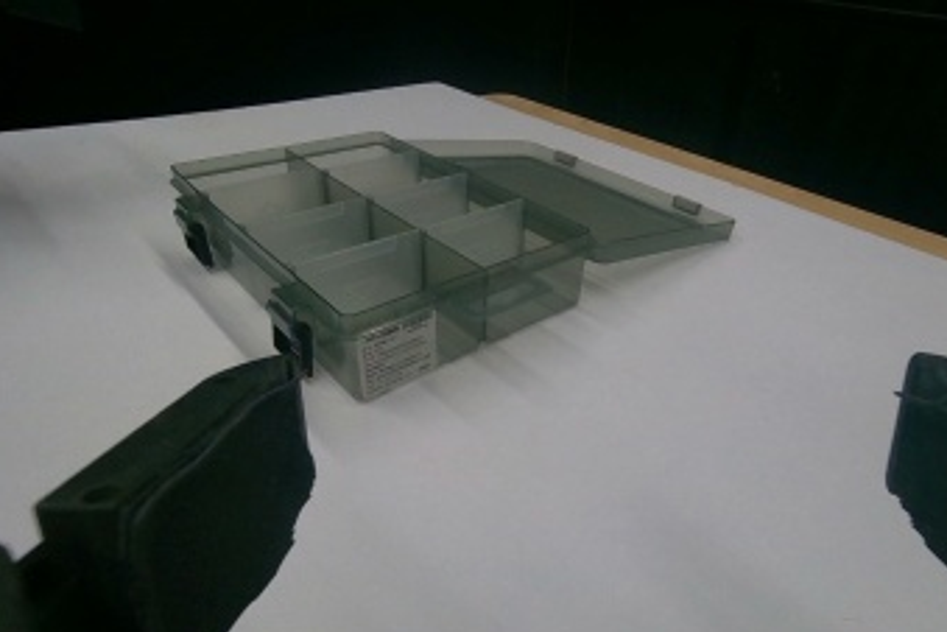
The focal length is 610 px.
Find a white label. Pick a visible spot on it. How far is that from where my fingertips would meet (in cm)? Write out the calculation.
Where the fingertips would meet: pixel (589, 370), depth ≈ 11.2 cm
White label: pixel (395, 345), depth ≈ 23.4 cm
Forward = object depth - fingertip depth = 23.4 - 11.2 = 12.2 cm
Right of the fingertips ≈ -6.5 cm
Down from the fingertips ≈ -0.3 cm
Total distance = sqrt(forward^2 + right^2 + down^2) = sqrt(12.2^2 + (-6.5)^2 + (-0.3)^2) = 13.8 cm
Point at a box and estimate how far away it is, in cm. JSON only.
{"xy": [409, 247], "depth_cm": 27.7}
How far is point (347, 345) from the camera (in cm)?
22.3
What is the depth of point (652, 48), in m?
1.365
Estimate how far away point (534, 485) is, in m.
0.212
